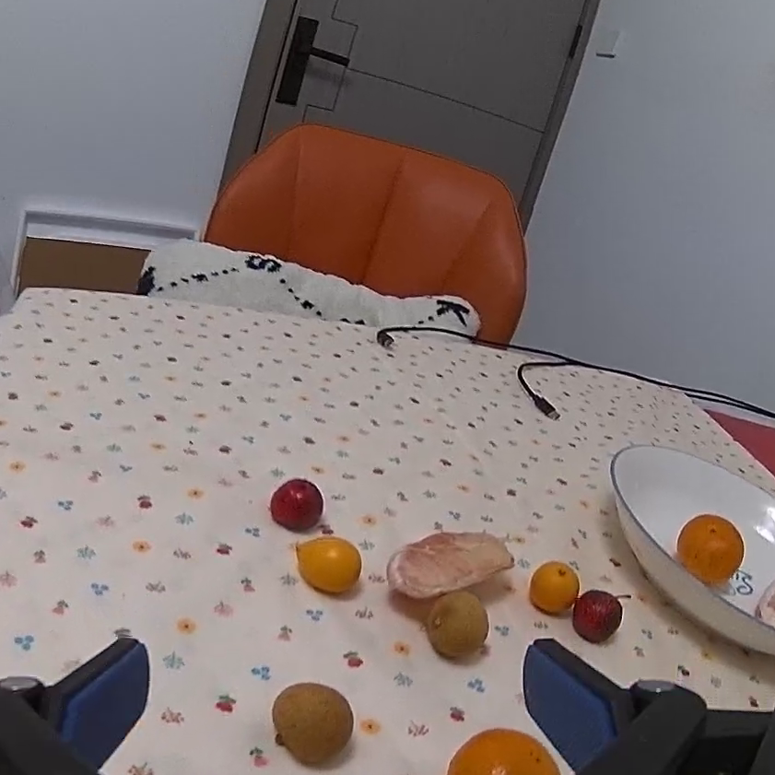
Which of the brown fruit at pixel 312,721 or the small orange fruit at pixel 712,550 would a right-to-left scan of the image pass over first?
(A) the small orange fruit
(B) the brown fruit
(A) the small orange fruit
In a swap of the small orange fruit at pixel 712,550 and the brown fruit at pixel 312,721, is the small orange fruit at pixel 712,550's trip across the image toward the right or left?
(A) left
(B) right
(A) left
The plate at pixel 661,487 would linger in the frame longest under a pan in which direction, right or left?
(A) left
(B) right
(B) right
A robot ignoring depth compares the image sizes of the small orange fruit at pixel 712,550 and the brown fruit at pixel 312,721. Would it overestimate or underestimate the true size of the brown fruit at pixel 312,721 relative to the small orange fruit at pixel 712,550?
(A) underestimate
(B) overestimate
(B) overestimate
